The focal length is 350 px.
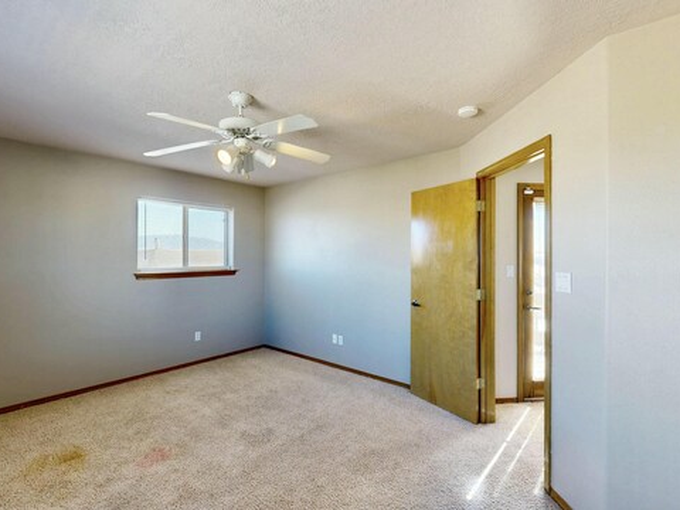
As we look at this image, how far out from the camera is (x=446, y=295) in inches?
126

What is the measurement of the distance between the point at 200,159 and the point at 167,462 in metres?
2.80

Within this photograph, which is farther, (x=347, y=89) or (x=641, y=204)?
(x=347, y=89)

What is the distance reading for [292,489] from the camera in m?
2.09

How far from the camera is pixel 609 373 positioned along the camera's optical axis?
164 cm

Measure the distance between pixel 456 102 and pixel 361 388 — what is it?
2.84 m

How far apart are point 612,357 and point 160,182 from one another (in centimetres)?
443

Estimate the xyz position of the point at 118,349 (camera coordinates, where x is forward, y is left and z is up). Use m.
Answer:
(3.82, 2.40, -1.02)

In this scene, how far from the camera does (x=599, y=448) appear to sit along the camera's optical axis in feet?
5.52

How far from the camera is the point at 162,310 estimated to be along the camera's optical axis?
4177 millimetres

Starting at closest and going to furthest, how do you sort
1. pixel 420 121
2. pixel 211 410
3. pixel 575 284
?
1. pixel 575 284
2. pixel 420 121
3. pixel 211 410

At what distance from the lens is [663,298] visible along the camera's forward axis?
1.50m

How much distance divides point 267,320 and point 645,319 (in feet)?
14.9

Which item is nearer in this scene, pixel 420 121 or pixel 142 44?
pixel 142 44

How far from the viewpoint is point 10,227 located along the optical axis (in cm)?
316

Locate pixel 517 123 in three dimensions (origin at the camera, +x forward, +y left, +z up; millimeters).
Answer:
(2354, -1212, 893)

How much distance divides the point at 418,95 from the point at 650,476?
2302mm

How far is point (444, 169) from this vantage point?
11.4ft

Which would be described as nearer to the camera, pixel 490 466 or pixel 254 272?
pixel 490 466

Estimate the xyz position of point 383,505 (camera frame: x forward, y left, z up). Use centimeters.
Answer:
(195, -24, -140)

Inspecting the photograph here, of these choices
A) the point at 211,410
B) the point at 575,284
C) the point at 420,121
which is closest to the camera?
the point at 575,284

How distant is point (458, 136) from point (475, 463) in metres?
2.53

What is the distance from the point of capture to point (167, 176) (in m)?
4.20
